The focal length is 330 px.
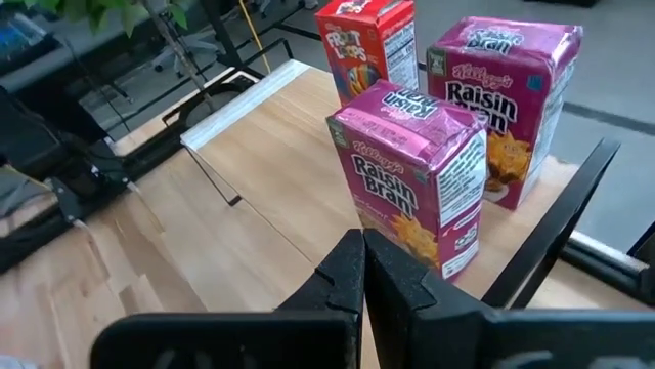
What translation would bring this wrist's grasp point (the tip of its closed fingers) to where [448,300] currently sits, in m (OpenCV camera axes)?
(0.011, 0.003, -0.048)

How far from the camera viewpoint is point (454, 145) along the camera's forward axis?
0.144 m

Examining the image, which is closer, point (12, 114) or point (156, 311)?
point (156, 311)

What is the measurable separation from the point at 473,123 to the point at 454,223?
0.176 ft

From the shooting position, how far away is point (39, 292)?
519mm

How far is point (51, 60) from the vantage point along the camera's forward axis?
80.6cm

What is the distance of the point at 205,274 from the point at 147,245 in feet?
0.445

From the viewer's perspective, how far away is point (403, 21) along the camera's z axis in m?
0.255

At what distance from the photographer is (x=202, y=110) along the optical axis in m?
0.580

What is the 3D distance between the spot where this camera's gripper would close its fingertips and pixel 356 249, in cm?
2.3

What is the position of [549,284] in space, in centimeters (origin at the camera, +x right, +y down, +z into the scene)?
(22.8, 10.5, 34.8)

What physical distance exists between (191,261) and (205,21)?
337.2 centimetres

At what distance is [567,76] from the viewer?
0.186 m

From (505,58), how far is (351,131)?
9.2 centimetres

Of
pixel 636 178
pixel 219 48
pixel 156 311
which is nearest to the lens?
pixel 156 311

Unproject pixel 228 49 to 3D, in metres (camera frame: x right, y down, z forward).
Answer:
(-0.844, -1.081, 2.649)

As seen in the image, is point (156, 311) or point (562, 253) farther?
point (156, 311)

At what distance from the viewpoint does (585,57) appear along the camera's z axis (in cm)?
181.7

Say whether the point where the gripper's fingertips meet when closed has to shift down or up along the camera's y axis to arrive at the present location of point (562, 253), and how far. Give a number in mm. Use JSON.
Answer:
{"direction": "down", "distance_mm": 56}

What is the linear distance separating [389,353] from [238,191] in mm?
291

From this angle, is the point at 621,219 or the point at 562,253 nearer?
the point at 562,253

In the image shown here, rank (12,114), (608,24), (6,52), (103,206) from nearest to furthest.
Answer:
1. (12,114)
2. (103,206)
3. (6,52)
4. (608,24)

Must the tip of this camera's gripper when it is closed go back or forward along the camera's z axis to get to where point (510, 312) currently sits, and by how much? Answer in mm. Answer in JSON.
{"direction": "back", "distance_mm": 71}

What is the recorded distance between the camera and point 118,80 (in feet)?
10.652

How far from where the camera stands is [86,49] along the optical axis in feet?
2.705

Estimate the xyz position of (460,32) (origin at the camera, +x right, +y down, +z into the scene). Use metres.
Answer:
(0.076, -0.092, 0.199)

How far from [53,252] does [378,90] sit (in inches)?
26.23
